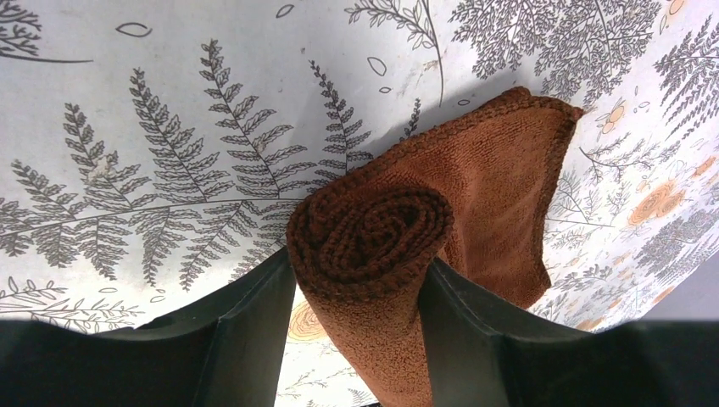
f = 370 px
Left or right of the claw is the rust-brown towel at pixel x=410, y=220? right
